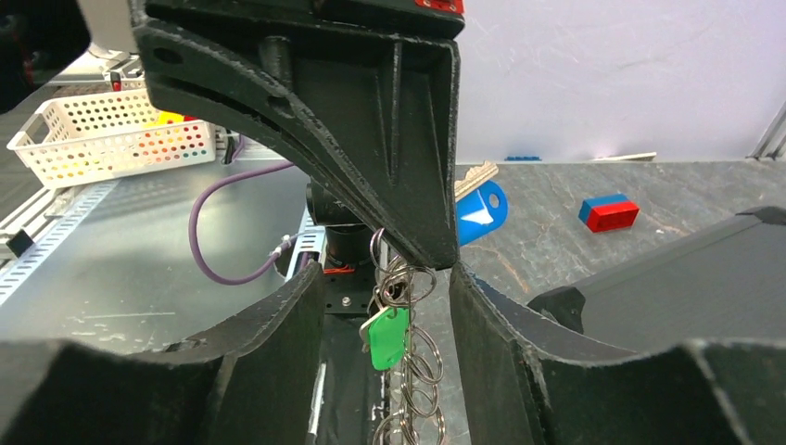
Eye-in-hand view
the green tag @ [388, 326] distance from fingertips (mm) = 24
